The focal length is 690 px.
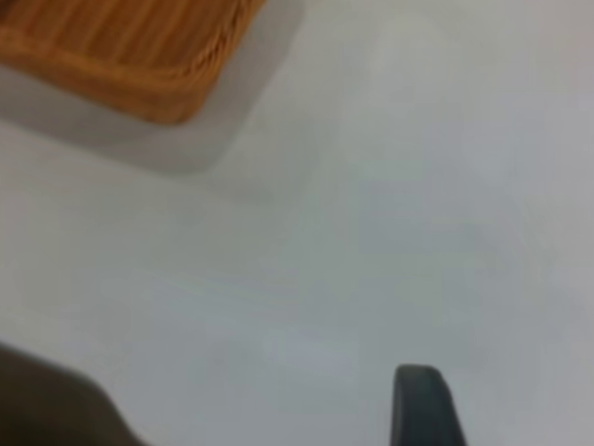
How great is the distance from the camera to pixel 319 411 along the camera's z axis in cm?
41.7

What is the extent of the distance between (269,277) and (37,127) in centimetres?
19.7

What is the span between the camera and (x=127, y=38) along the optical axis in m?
0.521

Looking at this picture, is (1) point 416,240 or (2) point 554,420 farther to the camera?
(1) point 416,240

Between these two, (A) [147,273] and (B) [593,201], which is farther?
(B) [593,201]

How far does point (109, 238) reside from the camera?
456mm

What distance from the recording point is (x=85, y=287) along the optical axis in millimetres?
439

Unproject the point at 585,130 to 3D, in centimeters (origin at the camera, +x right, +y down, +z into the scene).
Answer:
(21.5, -6.8, 53.0)

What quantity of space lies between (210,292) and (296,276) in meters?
0.057

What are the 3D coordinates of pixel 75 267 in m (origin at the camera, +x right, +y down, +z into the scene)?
(-0.142, 0.028, 0.444)

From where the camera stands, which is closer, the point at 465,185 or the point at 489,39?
the point at 465,185

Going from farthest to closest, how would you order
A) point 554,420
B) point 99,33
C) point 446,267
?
point 99,33 > point 446,267 > point 554,420

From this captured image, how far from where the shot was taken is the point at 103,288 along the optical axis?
0.440 m

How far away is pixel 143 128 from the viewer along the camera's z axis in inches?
19.54

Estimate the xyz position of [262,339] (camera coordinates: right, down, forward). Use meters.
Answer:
(-0.022, 0.073, 0.434)

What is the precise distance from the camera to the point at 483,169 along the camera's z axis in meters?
0.507

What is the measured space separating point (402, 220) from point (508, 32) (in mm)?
197

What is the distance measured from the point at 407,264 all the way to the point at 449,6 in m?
0.235

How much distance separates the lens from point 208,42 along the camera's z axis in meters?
0.430

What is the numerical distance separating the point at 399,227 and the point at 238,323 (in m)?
0.131

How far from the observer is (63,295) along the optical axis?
1.427 feet

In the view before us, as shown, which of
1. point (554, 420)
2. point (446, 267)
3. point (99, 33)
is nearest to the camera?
point (554, 420)

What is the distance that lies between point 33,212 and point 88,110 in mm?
87
